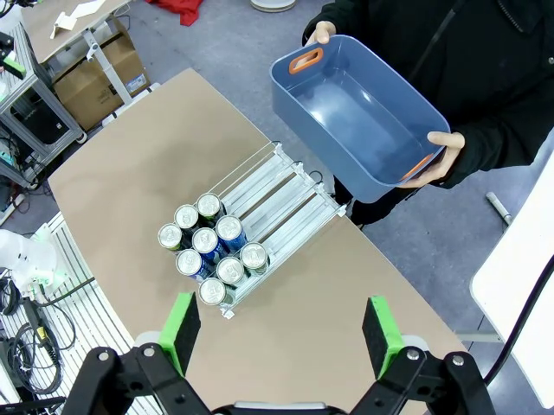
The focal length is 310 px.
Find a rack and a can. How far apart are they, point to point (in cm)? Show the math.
Rack: at (281, 207), depth ≈ 75.7 cm
Can: at (214, 293), depth ≈ 56.3 cm
Offset across the image ≈ 21.1 cm
Depth offset = 75.7 - 56.3 = 19.4 cm
Total distance = √(offset across the image² + depth offset²) = √(21.1² + 19.4²) = 28.7 cm
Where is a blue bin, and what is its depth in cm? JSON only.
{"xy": [360, 117], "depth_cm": 54.9}
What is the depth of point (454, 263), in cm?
164.7
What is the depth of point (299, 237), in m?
0.735
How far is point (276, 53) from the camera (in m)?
2.044
